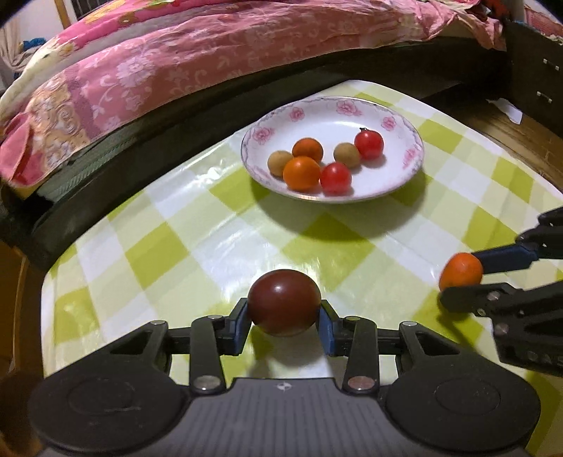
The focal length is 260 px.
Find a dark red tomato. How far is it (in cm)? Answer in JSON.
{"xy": [368, 141], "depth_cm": 23.1}
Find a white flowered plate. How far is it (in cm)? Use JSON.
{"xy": [333, 121], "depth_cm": 28.8}
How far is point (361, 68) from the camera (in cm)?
36.1
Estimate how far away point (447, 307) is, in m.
0.143
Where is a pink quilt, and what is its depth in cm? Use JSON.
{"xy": [135, 56], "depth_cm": 20.3}
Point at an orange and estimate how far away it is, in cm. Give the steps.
Location: (302, 172)
Endpoints: (283, 174), (320, 174)
Apparent size = 320 - 283 = 37 px
Physical size ≈ 3.2 cm
Distance from the camera = focal length * physical size / apparent size = 260 * 3.2 / 37 = 22.5 cm
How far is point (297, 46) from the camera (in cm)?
29.2
